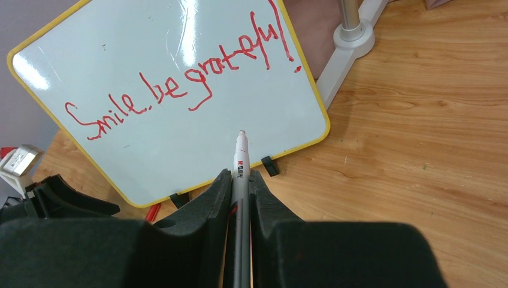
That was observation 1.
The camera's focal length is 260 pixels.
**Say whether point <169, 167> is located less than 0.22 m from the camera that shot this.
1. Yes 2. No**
2

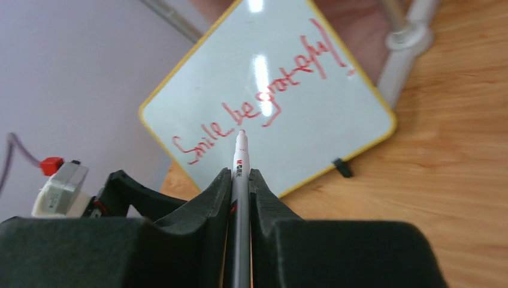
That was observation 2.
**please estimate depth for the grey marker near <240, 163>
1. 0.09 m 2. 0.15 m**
2

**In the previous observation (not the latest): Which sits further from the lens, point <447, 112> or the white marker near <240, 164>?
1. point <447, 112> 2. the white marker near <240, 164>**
1

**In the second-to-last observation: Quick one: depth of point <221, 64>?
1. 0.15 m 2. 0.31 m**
2

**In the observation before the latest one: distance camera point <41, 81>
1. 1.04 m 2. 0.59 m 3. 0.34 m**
3

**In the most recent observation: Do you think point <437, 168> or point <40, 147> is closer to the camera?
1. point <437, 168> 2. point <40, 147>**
1

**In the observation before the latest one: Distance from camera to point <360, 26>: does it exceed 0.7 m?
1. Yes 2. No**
2

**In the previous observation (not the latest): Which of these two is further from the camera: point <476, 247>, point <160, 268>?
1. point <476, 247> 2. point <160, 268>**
1

